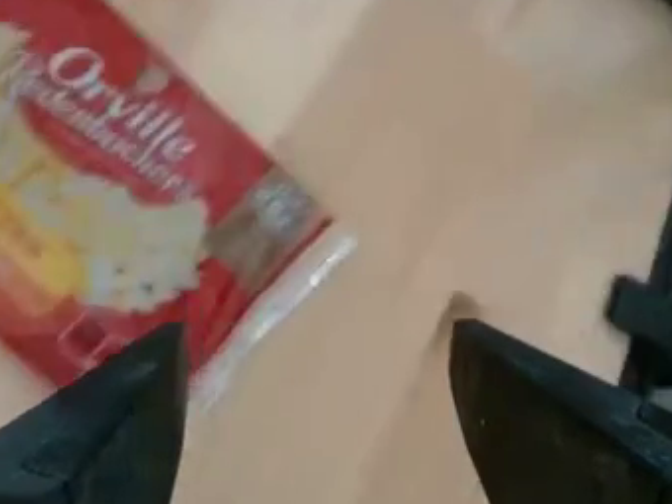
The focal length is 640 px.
Kindly provide the distance between the surface at (307, 236) and the surface at (295, 487).
roughly 85 mm
Which of the surface at (50, 87) or the surface at (366, 441) is the shorter distance from the camera?
the surface at (50, 87)
Find the depth of the surface at (151, 447).
roughly 80 mm
If I'm looking through this camera, how far away is the surface at (4, 396)?
roughly 173 mm
Estimate the distance between the camera and the surface at (307, 236).
roughly 231 mm
